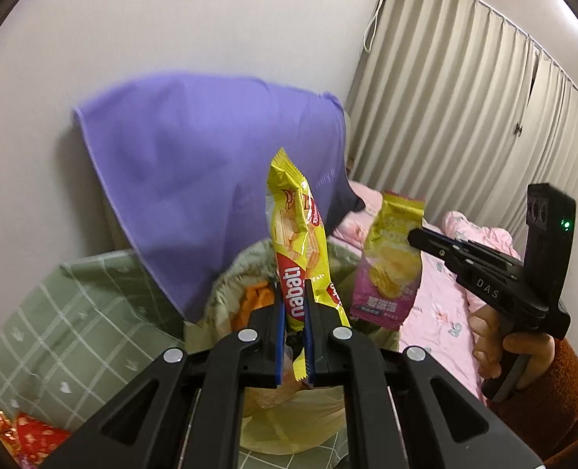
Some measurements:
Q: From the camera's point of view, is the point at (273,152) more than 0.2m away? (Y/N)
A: Y
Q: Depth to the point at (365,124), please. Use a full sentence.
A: The point at (365,124) lies at roughly 1.756m from the camera.
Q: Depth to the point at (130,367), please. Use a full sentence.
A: From the lens, the point at (130,367) is about 0.194m away.
